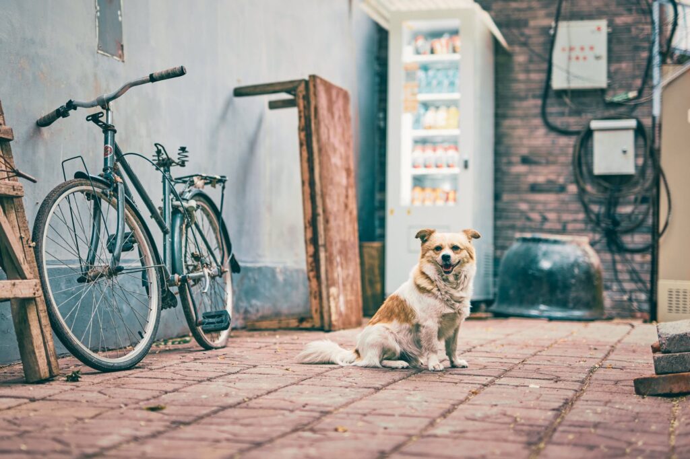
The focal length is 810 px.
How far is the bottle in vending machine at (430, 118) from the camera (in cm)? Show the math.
Edge pixels: (430, 107), (429, 129)
Actual size ≈ 24.8 cm
Size in pixels = √((430 - 429)² + (129 - 107)²) = 22 px
Distance = focal length × actual size / size in pixels = 810 × 24.8 / 22 = 913.1 cm
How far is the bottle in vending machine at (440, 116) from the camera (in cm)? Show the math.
Edge pixels: (441, 106), (440, 128)
Actual size ≈ 25.1 cm
Size in pixels = √((441 - 440)² + (128 - 106)²) = 22 px
Distance = focal length × actual size / size in pixels = 810 × 25.1 / 22 = 924.1 cm
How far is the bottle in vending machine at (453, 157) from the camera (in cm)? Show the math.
Edge pixels: (452, 144), (452, 168)
Actual size ≈ 25.6 cm
Size in pixels = 168 - 144 = 24 px
Distance = focal length × actual size / size in pixels = 810 × 25.6 / 24 = 864.0 cm
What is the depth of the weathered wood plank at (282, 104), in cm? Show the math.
Edge pixels: (268, 105), (296, 102)
Actual size ≈ 23.7 cm
Size in pixels = √((296 - 268)² + (105 - 102)²) = 28 px
Distance = focal length × actual size / size in pixels = 810 × 23.7 / 28 = 685.6 cm
